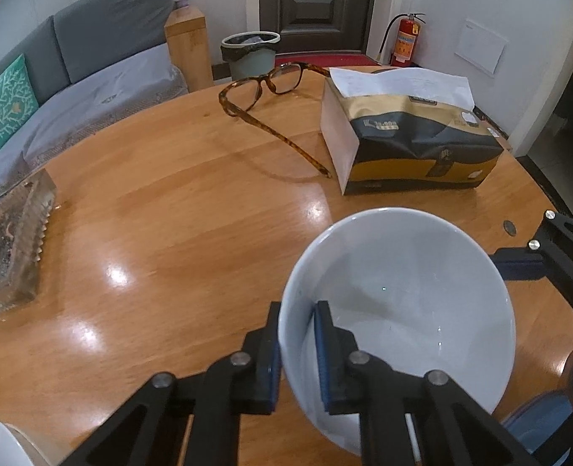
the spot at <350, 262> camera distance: 5.3 in
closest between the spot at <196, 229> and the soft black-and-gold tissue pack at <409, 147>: the soft black-and-gold tissue pack at <409, 147>
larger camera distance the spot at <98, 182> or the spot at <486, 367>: the spot at <98, 182>
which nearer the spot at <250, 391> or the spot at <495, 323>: the spot at <250, 391>
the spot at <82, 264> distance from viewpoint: 6.9 in
